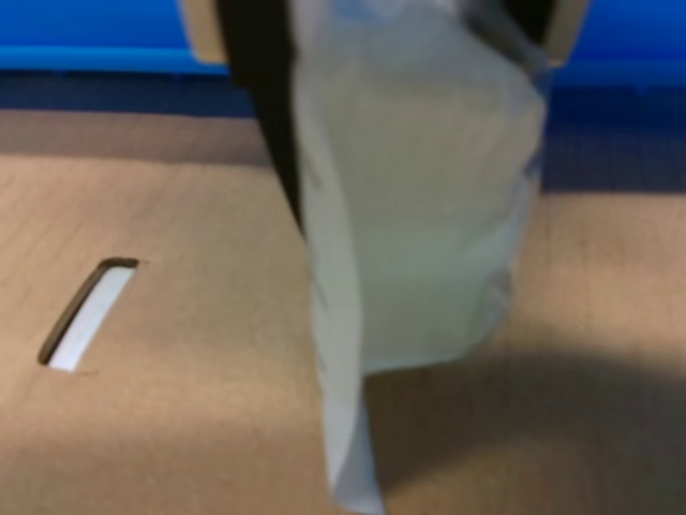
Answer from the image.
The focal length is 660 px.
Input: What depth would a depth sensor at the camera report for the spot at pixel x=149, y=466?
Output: ~10.1 cm
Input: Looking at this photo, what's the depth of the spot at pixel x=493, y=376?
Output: ~10.8 cm
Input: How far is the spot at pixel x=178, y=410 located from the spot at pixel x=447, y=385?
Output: ~4.4 cm
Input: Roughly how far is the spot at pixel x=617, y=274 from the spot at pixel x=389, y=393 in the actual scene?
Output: ~5.0 cm
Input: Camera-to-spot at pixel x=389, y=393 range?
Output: ~10.4 cm
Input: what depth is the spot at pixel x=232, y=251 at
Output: ~13.6 cm
